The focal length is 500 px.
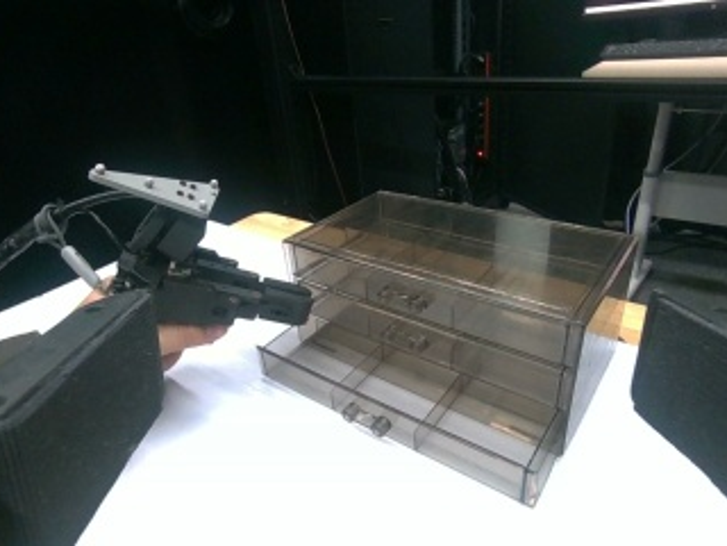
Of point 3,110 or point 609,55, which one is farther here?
point 609,55

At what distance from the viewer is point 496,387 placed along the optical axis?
1.086 feet

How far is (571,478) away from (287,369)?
0.677ft

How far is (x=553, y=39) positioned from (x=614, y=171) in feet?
2.042

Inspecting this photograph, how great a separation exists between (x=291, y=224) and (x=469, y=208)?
0.366 m

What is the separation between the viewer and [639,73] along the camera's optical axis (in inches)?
44.04

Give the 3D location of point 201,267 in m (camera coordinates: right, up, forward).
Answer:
(-0.121, 0.004, 0.363)

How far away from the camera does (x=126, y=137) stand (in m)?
1.023

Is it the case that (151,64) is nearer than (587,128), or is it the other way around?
(151,64)

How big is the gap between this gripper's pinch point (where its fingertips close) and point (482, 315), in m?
0.208

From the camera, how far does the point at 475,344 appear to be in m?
0.321

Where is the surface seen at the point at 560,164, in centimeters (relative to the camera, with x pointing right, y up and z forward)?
(72.9, 40.2, 187.1)

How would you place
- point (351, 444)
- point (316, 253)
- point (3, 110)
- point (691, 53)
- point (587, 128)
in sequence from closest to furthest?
1. point (351, 444)
2. point (316, 253)
3. point (3, 110)
4. point (691, 53)
5. point (587, 128)

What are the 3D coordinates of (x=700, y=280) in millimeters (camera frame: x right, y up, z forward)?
(1156, -28, 1741)

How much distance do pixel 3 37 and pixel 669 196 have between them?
1.717m

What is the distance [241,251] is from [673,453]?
0.503 meters

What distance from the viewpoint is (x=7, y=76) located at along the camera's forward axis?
822 millimetres

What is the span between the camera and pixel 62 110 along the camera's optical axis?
0.906m

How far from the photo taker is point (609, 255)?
0.360 m

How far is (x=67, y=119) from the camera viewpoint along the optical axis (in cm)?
91.5

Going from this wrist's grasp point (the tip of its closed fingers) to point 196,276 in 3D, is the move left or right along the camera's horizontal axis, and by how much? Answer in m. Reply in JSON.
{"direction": "left", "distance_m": 0.123}

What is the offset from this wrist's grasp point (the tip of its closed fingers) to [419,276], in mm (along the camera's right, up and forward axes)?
(33, 4, 215)

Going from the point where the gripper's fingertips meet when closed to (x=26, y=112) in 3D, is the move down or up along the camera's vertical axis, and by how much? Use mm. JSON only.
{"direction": "up", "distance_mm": 295}

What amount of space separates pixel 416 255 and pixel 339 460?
0.200 m

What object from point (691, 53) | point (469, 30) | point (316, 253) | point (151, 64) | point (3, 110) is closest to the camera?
point (316, 253)

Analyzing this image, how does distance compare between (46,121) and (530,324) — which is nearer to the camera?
(530,324)

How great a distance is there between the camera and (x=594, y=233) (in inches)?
14.49
